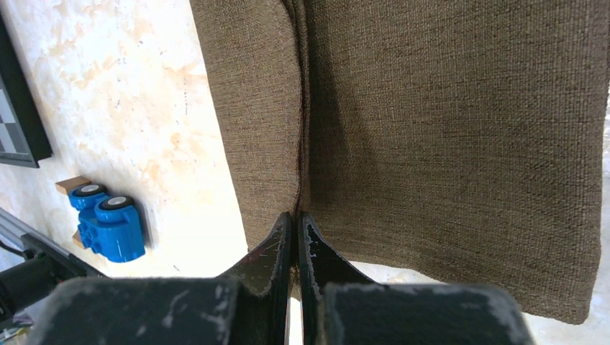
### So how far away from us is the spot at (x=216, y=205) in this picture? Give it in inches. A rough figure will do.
9 in.

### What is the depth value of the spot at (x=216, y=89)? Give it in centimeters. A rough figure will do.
18 cm.

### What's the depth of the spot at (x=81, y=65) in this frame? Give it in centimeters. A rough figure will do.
27 cm.

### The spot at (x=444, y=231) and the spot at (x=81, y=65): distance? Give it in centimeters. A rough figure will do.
31 cm.

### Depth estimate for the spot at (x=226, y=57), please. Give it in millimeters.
169 mm.

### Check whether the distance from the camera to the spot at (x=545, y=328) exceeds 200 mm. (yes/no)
No.

